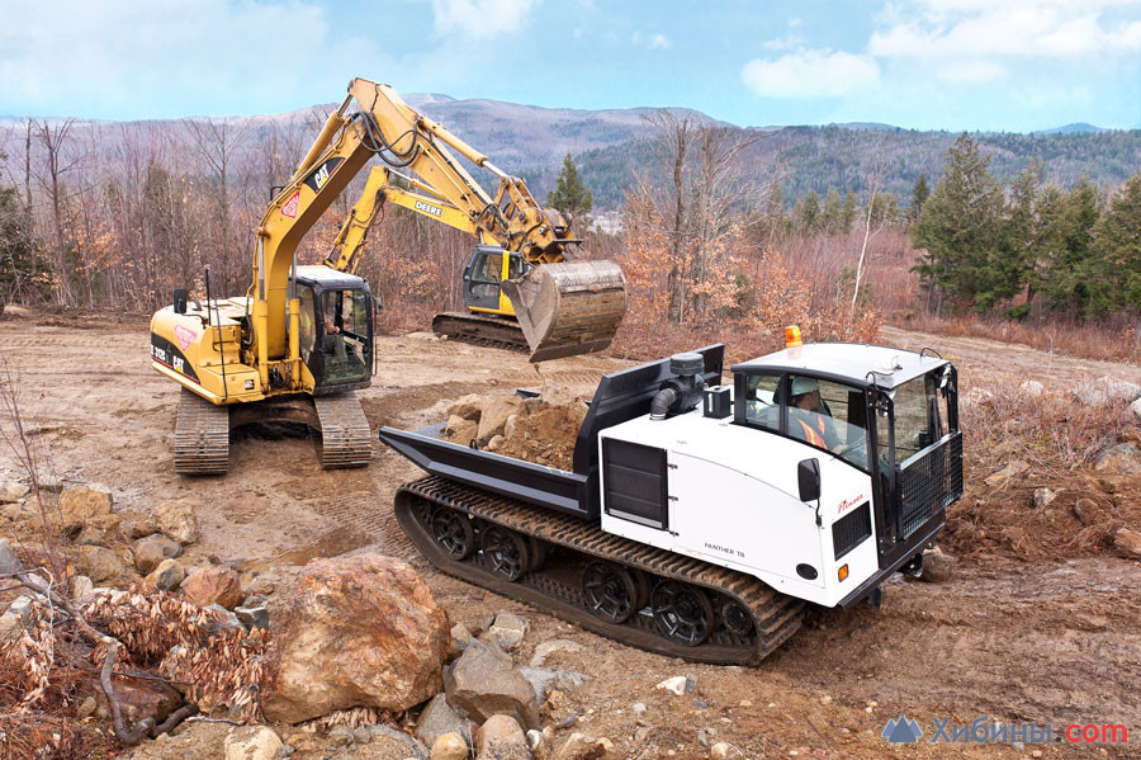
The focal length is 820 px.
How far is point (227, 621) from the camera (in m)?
5.758
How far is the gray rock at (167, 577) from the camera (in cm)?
703.1
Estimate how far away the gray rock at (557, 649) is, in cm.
630.9
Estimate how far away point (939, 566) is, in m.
7.000
